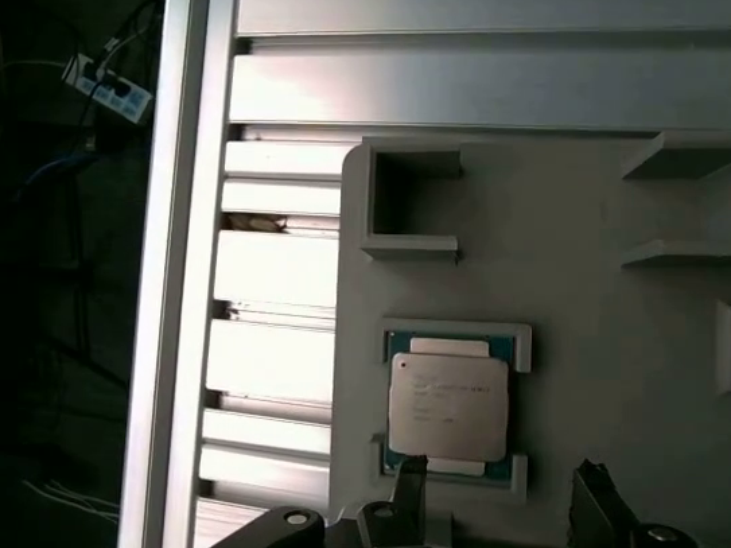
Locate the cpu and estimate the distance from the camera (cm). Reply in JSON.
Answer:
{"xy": [448, 405], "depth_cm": 19.0}

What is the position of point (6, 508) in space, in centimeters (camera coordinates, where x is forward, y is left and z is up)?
(97.3, 69.0, -45.0)

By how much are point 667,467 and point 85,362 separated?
98.9cm

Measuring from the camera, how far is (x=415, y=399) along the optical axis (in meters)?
0.191

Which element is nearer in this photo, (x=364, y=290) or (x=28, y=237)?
(x=364, y=290)

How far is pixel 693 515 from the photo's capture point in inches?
7.26

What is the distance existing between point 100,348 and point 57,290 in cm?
15.2

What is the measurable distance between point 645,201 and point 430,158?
7.8 centimetres

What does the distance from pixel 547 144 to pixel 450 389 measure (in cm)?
9.7

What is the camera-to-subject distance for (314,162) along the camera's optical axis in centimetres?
22.4

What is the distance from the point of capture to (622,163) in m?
0.195

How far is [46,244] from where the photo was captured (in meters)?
0.974

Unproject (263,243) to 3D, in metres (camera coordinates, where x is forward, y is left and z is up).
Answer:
(0.225, 0.043, 0.013)

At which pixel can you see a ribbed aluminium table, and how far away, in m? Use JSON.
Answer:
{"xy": [315, 84], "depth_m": 0.227}

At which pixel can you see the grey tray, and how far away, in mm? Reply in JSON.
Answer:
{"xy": [583, 287], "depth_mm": 194}

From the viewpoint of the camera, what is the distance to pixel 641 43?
204 millimetres

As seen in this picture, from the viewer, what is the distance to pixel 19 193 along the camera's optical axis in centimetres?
95.8

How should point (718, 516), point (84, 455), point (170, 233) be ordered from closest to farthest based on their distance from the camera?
1. point (718, 516)
2. point (170, 233)
3. point (84, 455)

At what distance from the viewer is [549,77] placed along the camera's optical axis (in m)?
0.210

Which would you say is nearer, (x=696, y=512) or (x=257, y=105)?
(x=696, y=512)
